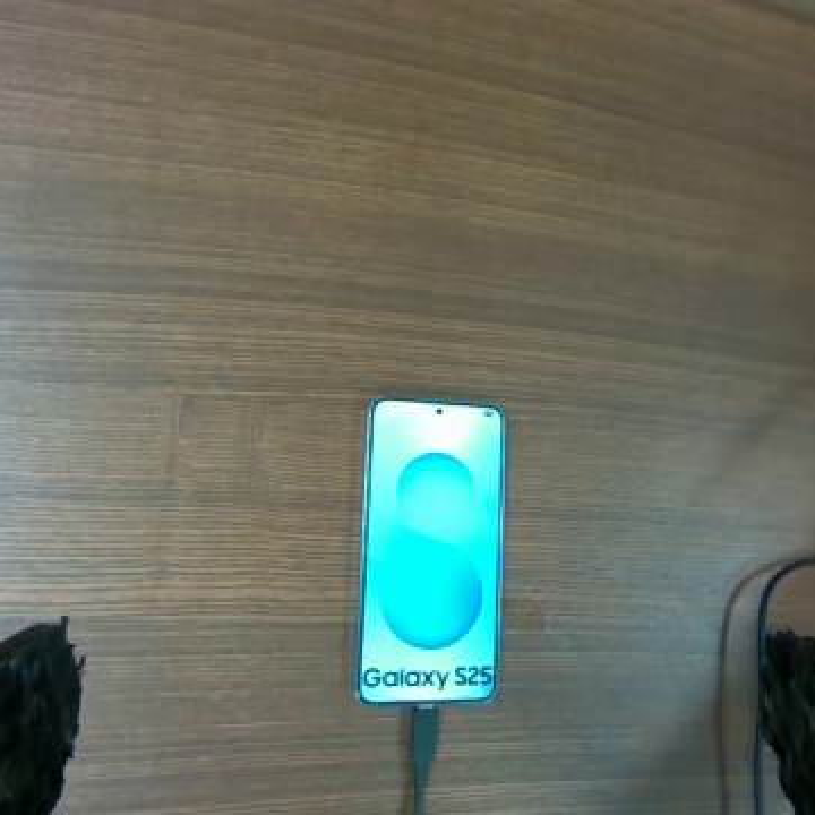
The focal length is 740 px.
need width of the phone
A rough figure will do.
Roughly 69 mm.
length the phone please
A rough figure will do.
Roughly 144 mm.
